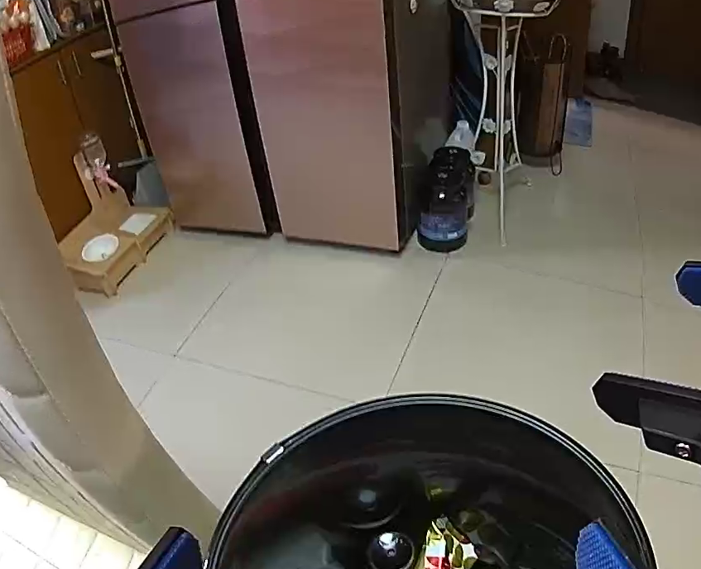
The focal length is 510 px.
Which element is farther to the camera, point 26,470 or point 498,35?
point 498,35

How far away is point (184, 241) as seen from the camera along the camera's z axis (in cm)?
170.4

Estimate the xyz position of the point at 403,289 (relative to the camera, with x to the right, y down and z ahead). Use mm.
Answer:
(143, 14, 1378)

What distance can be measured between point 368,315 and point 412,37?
75.6 cm

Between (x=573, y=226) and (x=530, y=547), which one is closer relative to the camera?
(x=530, y=547)

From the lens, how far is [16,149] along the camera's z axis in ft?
0.578

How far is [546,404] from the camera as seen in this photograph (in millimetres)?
1045

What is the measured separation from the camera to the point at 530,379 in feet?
3.620

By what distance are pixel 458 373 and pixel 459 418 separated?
0.897 meters

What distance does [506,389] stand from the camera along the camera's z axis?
3.571 feet

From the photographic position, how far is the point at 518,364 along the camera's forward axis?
3.742ft

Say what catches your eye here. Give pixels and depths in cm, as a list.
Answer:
- black bin (308, 454): 26.2 cm

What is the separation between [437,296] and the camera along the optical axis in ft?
4.411

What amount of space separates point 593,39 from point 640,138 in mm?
1397

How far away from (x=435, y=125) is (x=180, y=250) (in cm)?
92.8

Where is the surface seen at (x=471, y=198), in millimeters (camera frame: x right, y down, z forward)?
(368, -277, 1540)

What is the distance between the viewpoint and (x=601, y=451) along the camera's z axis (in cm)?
93.6
